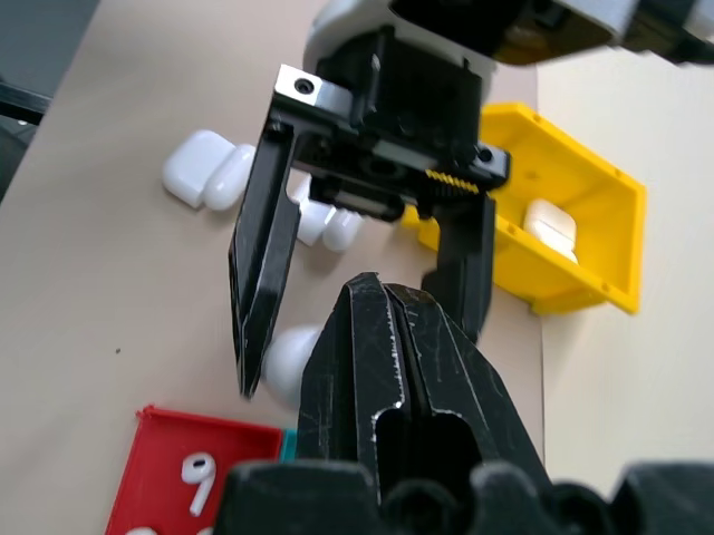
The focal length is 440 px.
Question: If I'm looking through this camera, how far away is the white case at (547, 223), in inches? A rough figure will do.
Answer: Close to 15 in.

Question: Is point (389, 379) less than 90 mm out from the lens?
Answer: Yes.

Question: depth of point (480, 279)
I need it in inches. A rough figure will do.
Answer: Depth: 6 in.

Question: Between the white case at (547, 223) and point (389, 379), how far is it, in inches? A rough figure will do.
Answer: Close to 14 in.

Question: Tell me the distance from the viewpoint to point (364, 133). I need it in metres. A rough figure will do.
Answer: Depth: 0.12 m.

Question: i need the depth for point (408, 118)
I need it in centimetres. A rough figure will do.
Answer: Point (408, 118) sits about 12 cm away.

